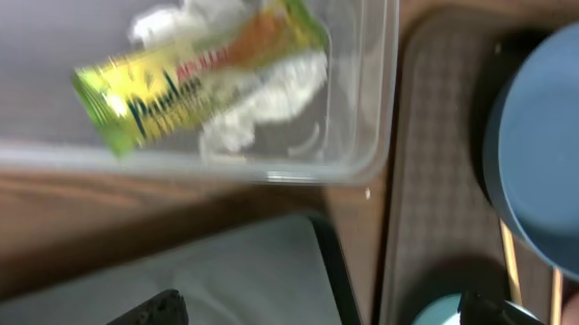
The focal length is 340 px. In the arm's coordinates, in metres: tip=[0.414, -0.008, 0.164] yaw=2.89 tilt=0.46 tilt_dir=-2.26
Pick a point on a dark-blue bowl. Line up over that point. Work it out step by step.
Dark-blue bowl: at (567, 146)
Spot straight below the gripper: (274, 221)
Error right in the image ≈ 0.264 m
Error up in the image ≈ 0.065 m
Image right, in the arm's axes = (cos(yaw), sin(yaw)) = (cos(2.89), sin(2.89)) = (-0.969, 0.249)
Image up, in the arm's axes = (-sin(yaw), cos(yaw)) = (-0.249, -0.969)
Move = error right × image right + error up × image up = 0.264 × (-0.969, 0.249) + 0.065 × (-0.249, -0.969) = (-0.272, 0.003) m
New position = tip + move = (0.414, -0.008) + (-0.272, 0.003) = (0.142, -0.005) m
Length of the move = √((-0.272)² + 0.003²) = 0.272 m
Lined up already (within 0.02 m)? 0.272 ≥ 0.02, so no
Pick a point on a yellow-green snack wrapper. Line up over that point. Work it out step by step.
Yellow-green snack wrapper: at (163, 87)
Spot straight below the gripper: (274, 221)
Error right in the image ≈ -0.063 m
Error up in the image ≈ 0.082 m
Image right, in the arm's axes = (cos(yaw), sin(yaw)) = (cos(2.89), sin(2.89)) = (-0.969, 0.249)
Image up, in the arm's axes = (-sin(yaw), cos(yaw)) = (-0.249, -0.969)
Move = error right × image right + error up × image up = -0.063 × (-0.969, 0.249) + 0.082 × (-0.249, -0.969) = (0.041, -0.095) m
New position = tip + move = (0.414, -0.008) + (0.041, -0.095) = (0.455, -0.103) m
Length of the move = √(0.041² + (-0.095)²) = 0.103 m
Lined up already (within 0.02 m)? 0.103 ≥ 0.02, so no
